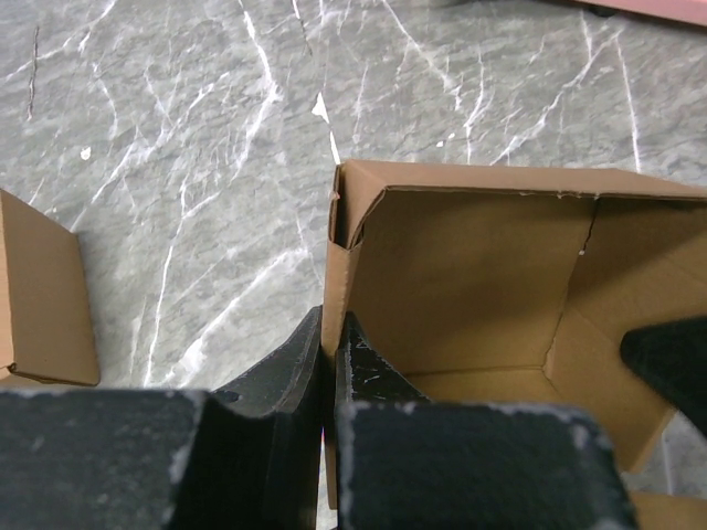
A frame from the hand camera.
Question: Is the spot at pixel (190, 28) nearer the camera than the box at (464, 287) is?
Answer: Nope.

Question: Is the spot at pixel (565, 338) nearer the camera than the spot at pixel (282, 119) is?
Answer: Yep.

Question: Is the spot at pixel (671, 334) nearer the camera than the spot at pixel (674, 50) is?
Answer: Yep.

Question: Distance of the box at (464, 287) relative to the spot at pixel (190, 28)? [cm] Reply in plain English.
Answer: Estimated: 32.5 cm.

